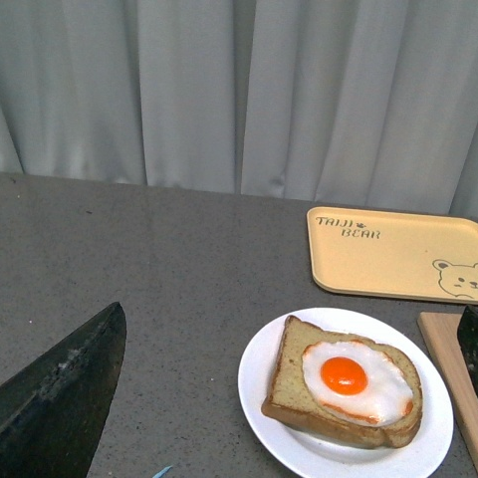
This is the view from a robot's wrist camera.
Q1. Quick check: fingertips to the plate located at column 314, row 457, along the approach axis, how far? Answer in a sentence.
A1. Depth-wise, along the approach, the plate located at column 314, row 457 lies in front of the fingers by 4.6 inches.

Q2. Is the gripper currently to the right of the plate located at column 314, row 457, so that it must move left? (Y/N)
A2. N

